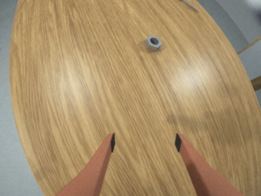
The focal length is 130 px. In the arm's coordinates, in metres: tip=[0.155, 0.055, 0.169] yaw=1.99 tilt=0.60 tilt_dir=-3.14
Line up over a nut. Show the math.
Nut: pixel (153, 41)
Going straight down, the gripper lands at: (127, 137)
Error right in the picture ≈ 0.053 m
Error up in the picture ≈ 0.210 m
Picture right, in the arm's axes = (cos(yaw), sin(yaw)) = (cos(1.99), sin(1.99)) = (-0.407, 0.913)
Picture up, in the arm's axes = (-sin(yaw), cos(yaw)) = (-0.913, -0.407)
Move = error right × picture right + error up × picture up = 0.053 × (-0.407, 0.913) + 0.210 × (-0.913, -0.407) = (-0.213, -0.037) m
New position = tip + move = (0.155, 0.055) + (-0.213, -0.037) = (-0.058, 0.018) m
Distance to move = √((-0.213)² + (-0.037)²) = 0.216 m
Lined up already (within 0.02 m)? 0.216 ≥ 0.02, so no
